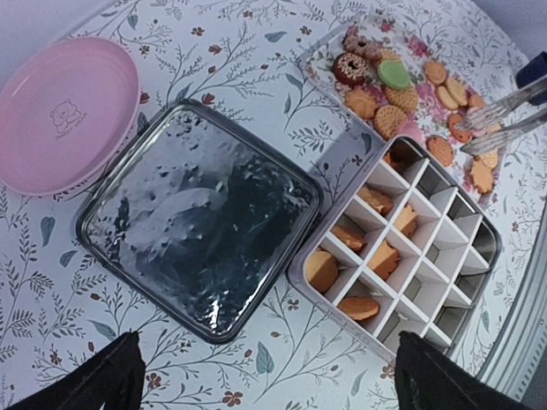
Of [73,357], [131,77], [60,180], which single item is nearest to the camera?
[73,357]

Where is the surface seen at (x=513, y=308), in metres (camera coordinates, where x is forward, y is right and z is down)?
(0.317, 0.340, 0.147)

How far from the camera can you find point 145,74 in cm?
30.2

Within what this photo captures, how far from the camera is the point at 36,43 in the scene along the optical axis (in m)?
0.28

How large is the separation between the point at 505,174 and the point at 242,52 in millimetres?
420

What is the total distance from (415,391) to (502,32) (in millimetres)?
790

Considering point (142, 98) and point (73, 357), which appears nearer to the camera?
point (73, 357)

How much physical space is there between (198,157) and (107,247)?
125mm

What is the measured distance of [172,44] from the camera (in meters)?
0.32

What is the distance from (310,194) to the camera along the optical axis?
0.976 feet

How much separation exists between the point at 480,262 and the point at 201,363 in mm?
300

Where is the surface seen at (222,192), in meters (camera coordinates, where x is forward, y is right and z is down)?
(0.284, -0.048, -0.012)

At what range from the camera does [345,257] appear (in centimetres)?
24.7

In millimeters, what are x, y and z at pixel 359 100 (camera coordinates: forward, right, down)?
(328, 101, -121)

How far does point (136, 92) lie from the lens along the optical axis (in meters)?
0.27

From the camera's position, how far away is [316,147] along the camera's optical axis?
0.32 metres

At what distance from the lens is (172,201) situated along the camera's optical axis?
27.4cm

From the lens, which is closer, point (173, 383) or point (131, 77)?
point (173, 383)

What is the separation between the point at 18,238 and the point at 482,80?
704mm

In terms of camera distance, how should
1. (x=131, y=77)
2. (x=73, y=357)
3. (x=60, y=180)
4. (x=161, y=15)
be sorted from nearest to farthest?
(x=73, y=357), (x=60, y=180), (x=131, y=77), (x=161, y=15)

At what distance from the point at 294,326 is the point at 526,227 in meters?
0.39

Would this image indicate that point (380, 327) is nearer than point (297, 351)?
Yes

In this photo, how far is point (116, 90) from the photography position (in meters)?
0.28
